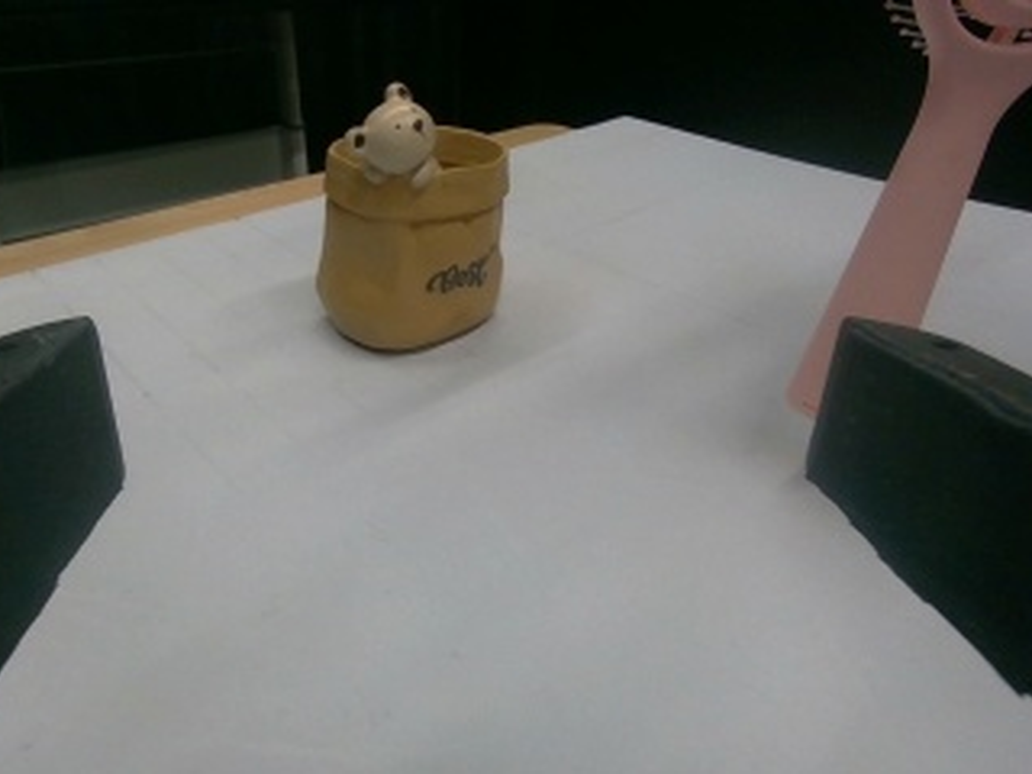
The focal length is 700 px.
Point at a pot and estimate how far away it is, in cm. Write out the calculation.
Location: (411, 256)
Endpoints: (403, 351), (422, 106)
Size in pixels = √((422 - 403)² + (351 - 106)²) = 246 px
Actual size ≈ 9.8 cm
Depth = focal length · actual size / size in pixels = 700 · 9.8 / 246 = 27.9 cm
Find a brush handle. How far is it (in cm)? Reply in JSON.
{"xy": [888, 227], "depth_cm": 20.2}
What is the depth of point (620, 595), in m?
0.199
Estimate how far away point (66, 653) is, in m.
0.180
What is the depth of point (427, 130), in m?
0.253
